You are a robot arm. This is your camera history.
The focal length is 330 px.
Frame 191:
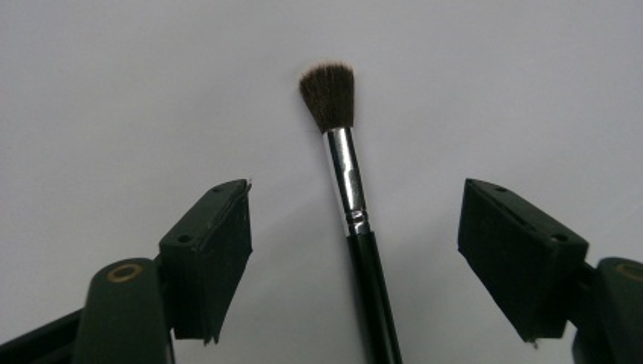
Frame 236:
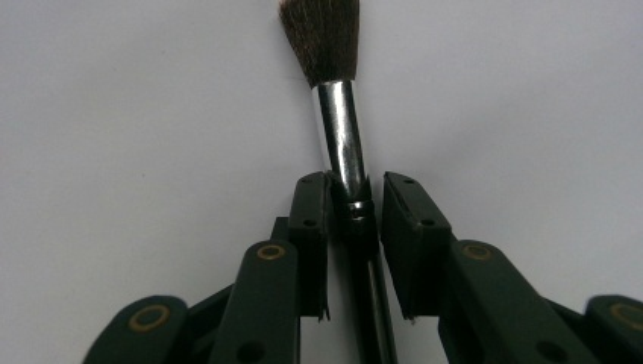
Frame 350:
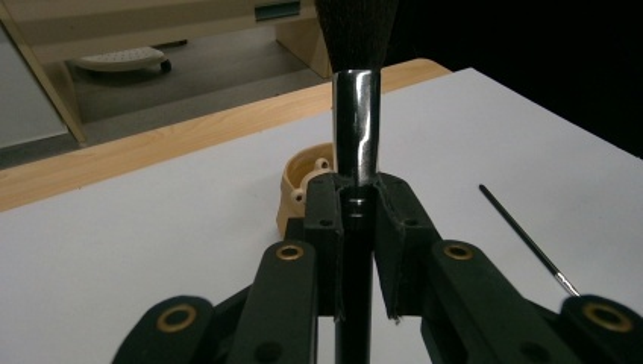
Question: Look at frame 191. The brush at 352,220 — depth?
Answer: The depth is 0.139 metres.

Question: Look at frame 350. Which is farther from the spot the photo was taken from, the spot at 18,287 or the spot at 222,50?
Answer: The spot at 222,50 is deeper.

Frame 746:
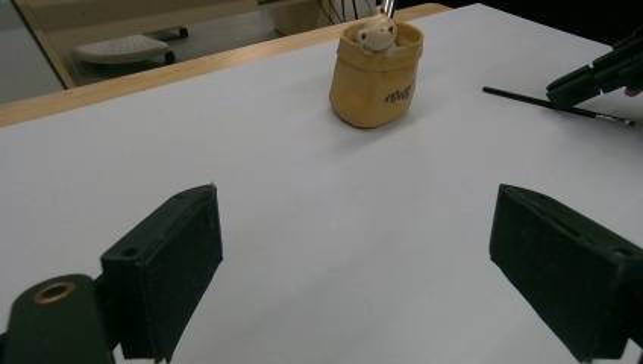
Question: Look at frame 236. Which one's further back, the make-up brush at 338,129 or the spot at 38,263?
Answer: the spot at 38,263

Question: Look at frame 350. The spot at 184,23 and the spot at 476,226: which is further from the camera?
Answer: Looks like the spot at 184,23.

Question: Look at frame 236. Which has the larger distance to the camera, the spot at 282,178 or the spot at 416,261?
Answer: The spot at 282,178 is further away.

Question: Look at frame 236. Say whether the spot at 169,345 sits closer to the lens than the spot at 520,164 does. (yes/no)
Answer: yes

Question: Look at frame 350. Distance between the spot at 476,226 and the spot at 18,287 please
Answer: About 0.400 metres.

